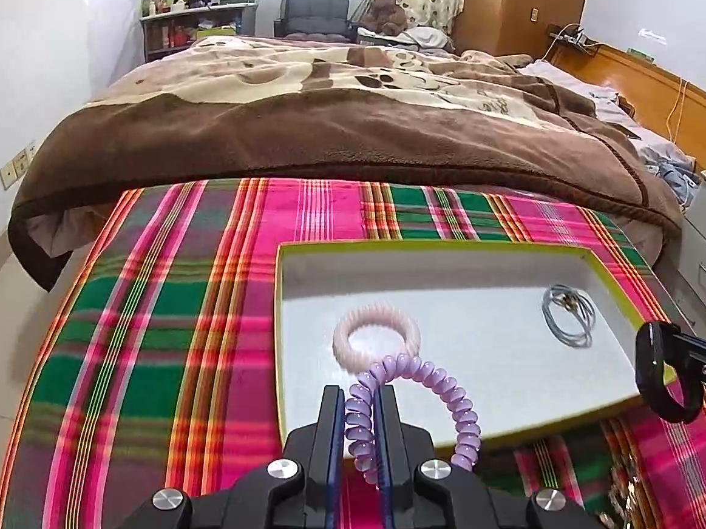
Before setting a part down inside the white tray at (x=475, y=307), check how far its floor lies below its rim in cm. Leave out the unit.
2.8
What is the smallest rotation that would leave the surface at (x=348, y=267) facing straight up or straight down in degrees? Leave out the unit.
66
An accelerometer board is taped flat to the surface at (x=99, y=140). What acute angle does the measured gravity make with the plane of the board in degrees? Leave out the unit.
57
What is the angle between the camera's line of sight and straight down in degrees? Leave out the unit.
49
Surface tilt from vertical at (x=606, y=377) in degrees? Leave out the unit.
89
